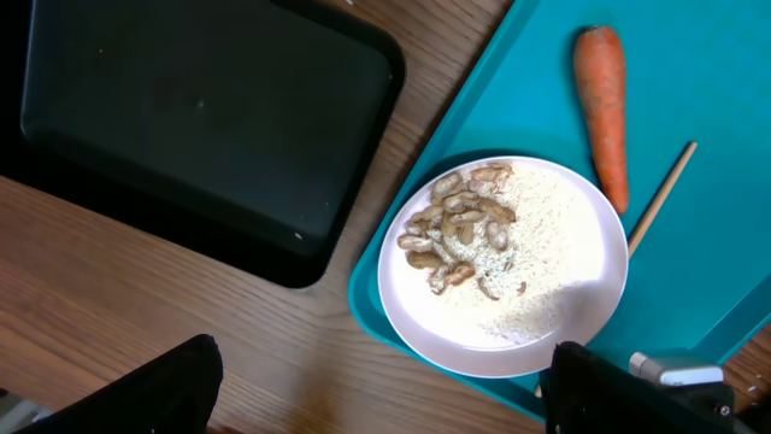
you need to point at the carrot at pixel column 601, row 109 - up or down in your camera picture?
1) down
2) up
2
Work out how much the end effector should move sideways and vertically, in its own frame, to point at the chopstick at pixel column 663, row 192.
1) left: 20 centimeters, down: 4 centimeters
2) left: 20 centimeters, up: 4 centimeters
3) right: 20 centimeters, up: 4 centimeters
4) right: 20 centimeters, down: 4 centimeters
4
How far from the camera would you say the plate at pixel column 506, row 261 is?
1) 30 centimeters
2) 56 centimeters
1
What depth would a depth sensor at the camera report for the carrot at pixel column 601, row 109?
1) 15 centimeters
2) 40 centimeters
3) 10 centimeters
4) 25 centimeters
4
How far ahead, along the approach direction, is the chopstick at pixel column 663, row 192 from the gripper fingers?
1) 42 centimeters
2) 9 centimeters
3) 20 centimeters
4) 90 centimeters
3
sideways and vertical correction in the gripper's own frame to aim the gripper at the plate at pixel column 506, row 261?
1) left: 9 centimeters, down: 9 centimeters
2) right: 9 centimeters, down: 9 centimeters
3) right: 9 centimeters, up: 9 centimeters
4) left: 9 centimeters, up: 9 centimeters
2
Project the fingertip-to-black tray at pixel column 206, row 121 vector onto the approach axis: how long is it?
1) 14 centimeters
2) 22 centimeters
2
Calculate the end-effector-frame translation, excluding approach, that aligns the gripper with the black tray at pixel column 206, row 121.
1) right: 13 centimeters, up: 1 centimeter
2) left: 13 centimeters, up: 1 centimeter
2
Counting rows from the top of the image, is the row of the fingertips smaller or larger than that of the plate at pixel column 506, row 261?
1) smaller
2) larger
2
